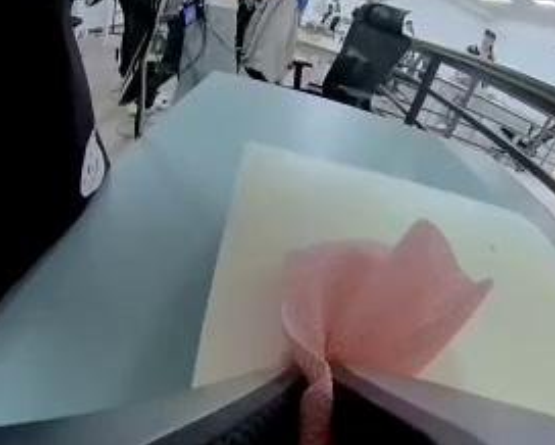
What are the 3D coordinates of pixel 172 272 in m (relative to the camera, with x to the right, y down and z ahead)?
(-0.074, 0.035, 0.212)

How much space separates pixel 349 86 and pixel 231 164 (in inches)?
66.73

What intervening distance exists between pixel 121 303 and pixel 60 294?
0.131ft

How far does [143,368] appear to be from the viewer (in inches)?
6.08

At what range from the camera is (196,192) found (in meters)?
0.293

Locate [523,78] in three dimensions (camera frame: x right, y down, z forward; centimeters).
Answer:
(76.3, -45.3, 73.3)

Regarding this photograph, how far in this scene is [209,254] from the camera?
0.772 ft

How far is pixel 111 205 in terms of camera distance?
0.821 feet

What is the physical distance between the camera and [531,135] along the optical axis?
3.427 meters

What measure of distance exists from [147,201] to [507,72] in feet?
3.759

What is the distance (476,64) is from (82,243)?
1354 mm

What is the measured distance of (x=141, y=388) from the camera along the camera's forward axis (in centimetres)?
14.6

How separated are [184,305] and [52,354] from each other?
83 mm

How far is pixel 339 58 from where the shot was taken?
1823 mm

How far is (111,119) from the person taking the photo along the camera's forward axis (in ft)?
6.727

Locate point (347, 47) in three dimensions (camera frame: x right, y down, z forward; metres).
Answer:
(0.439, -1.133, 1.787)

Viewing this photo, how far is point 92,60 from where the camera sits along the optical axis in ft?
9.878
